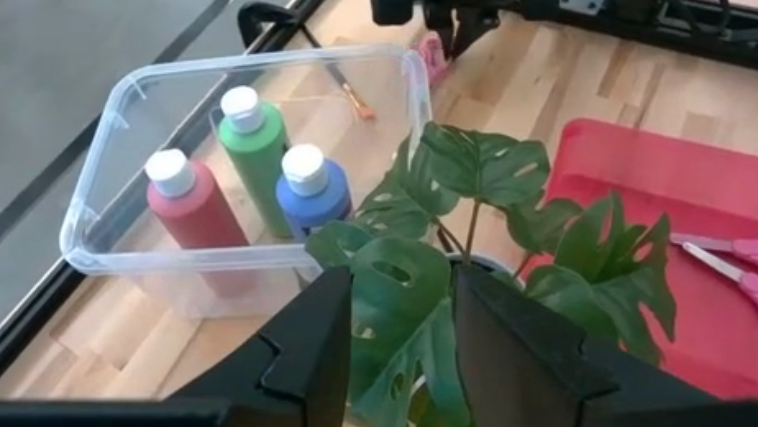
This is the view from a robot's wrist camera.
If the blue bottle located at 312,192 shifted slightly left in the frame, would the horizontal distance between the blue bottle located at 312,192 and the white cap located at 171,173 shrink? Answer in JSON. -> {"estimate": "yes"}
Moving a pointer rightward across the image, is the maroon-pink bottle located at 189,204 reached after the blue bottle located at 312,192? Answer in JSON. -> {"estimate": "no"}
